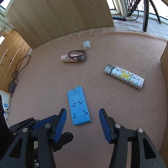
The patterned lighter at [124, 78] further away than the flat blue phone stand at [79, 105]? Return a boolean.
false
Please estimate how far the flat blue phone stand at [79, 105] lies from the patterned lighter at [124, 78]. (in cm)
roughly 10.3 cm
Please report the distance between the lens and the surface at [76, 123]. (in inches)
roughly 5.6 in
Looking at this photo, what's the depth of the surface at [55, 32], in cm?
roughly 31.7 cm
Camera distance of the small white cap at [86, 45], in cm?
roughly 21.0 cm
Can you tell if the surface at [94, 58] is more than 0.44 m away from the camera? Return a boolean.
false
